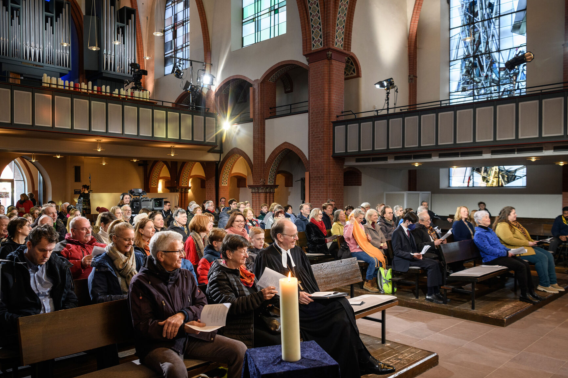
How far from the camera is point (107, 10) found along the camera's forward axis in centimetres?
1686

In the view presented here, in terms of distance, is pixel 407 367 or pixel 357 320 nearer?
pixel 407 367

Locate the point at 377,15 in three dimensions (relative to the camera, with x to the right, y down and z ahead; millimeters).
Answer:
(3041, -5686, 14647)

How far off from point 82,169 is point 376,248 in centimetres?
1537

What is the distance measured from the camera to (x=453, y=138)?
1140 centimetres

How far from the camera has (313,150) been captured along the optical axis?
45.0ft

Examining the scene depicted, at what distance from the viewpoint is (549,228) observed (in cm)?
1116

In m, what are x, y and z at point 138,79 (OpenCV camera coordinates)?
(-4.96, -3.74, 14.80)

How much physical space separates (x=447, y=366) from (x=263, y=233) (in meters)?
2.01

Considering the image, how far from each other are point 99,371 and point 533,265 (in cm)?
799

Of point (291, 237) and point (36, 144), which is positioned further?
point (36, 144)

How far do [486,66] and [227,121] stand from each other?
909 cm

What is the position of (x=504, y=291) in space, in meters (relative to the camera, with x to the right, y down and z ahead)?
(3.22, 1.51, 6.55)

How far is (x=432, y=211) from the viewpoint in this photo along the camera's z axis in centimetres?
1396

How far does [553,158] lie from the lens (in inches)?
436

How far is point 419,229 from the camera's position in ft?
21.1

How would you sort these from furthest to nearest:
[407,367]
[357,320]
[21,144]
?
[21,144] → [357,320] → [407,367]

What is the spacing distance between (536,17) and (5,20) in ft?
53.1

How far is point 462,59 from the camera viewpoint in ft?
48.8

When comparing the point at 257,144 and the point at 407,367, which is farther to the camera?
the point at 257,144

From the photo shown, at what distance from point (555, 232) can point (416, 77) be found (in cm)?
791

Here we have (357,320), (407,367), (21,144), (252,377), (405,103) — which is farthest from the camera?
(405,103)

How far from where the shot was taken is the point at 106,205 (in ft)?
51.6
